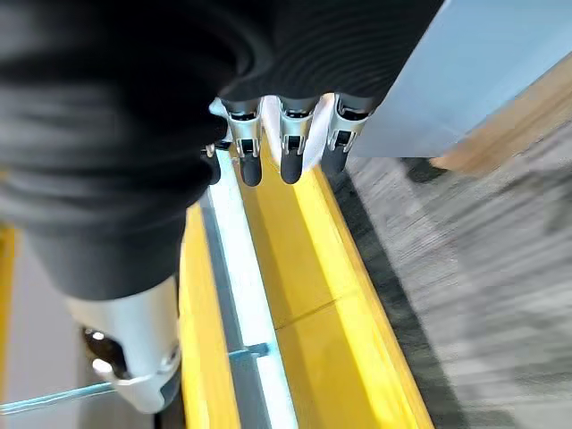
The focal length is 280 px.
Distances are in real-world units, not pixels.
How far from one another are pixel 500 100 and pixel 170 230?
50.0 cm

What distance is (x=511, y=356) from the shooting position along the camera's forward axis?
493mm

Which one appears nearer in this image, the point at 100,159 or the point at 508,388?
the point at 100,159

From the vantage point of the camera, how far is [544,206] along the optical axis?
0.463 m

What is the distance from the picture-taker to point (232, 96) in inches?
3.27

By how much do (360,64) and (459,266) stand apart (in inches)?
24.30

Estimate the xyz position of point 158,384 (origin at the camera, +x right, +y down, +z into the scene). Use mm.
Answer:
(-31, 43, 78)

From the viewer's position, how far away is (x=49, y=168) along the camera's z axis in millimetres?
48

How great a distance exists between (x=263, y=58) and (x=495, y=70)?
0.416 metres

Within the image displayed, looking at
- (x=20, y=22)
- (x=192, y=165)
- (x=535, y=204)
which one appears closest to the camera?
(x=20, y=22)

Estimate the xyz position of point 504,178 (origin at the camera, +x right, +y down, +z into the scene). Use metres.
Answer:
(0.420, -0.090, 0.512)

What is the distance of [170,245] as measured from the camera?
0.064 metres

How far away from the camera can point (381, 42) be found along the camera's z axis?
0.229 feet

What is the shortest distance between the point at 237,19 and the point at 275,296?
30.15 inches

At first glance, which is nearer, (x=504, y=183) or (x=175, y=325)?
(x=175, y=325)

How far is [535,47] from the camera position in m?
0.318

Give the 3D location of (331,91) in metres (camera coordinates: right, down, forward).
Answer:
(0.018, -0.041, 0.085)

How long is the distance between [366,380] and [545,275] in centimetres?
34.4

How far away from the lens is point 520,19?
0.283 meters

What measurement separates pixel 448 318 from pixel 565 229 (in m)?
0.253

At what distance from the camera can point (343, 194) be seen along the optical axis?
0.839m

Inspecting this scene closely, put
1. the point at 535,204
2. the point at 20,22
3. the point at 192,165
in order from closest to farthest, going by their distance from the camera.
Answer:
the point at 20,22 → the point at 192,165 → the point at 535,204

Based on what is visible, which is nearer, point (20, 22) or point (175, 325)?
point (20, 22)
